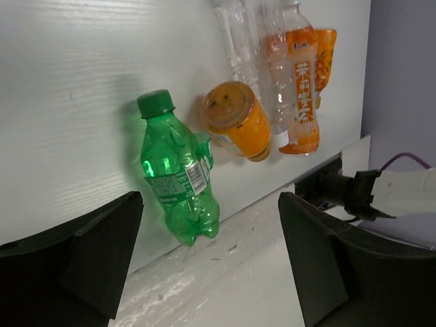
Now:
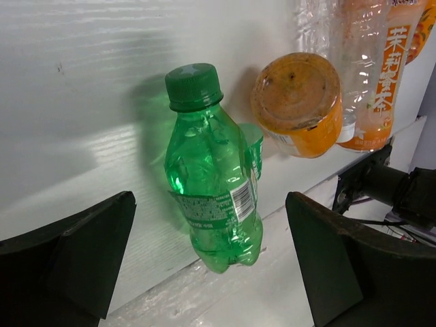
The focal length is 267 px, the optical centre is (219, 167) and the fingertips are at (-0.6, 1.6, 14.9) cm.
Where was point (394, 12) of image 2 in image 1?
[295, 53]
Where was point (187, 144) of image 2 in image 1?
[153, 140]
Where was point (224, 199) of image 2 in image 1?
[181, 175]
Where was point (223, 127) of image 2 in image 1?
[176, 127]
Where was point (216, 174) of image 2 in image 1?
[175, 159]
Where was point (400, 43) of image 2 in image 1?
[306, 73]
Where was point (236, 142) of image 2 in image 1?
[187, 137]
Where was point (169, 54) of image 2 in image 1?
[140, 87]
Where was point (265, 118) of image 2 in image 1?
[209, 125]
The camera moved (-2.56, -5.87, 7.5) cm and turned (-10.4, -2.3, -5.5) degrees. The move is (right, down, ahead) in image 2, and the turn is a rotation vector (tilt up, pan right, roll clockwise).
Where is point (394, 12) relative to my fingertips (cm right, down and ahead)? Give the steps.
In image 1: (295, 53)
Lens distortion: small
With the camera's turn undone = (295, 53) rotated by (10.4, 2.3, 5.5) degrees = (329, -2)
Parallax in x = 329 − 394 = -65 px
Pixels from centre = 329 − 219 = 110 px
Depth = (focal length × move right − pixels from centre × move ahead) / parallax = (267 × (-2.56) − 110 × 7.5) / (-65) = (-683.52 − 825) / (-65) = -1508.52 / (-65) = 23.2 cm
Right of the camera ≈ 15.3 cm
Down from the camera ≈ -13.6 cm
Offset = (right, down, depth) − fingertips = (15.3, -13.6, 23.2) − (-0.6, 1.6, 14.9) = (15.9, -15.2, 8.3) cm
Between the fingers? no
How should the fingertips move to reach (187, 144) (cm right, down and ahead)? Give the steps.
In image 1: (153, 140)
Lens distortion: small
With the camera's turn undone = (153, 140) rotated by (10.4, 2.3, 5.5) degrees = (167, 84)
Parallax in y = 84 − 144 = -60 px
Pixels from centre = 84 − 167 = -83 px
Depth = (focal length × move down − pixels from centre × move ahead) / parallax = (267 × (-5.87) − (-83) × 7.5) / (-60) = (-1567.29 − (-622.5)) / (-60) = -944.79 / (-60) = 15.7 cm
Right of the camera = (x − centre x) × depth / focal length = (187 − 219) × 15.7 / 267 = -1.9 cm
Down from the camera = (y − centre y) × depth / focal length = (144 − 167) × 15.7 / 267 = -1.4 cm
Offset = (right, down, depth) − fingertips = (-1.9, -1.4, 15.7) − (-0.6, 1.6, 14.9) = (-1.3, -3.0, 0.8) cm
Between the fingers? no
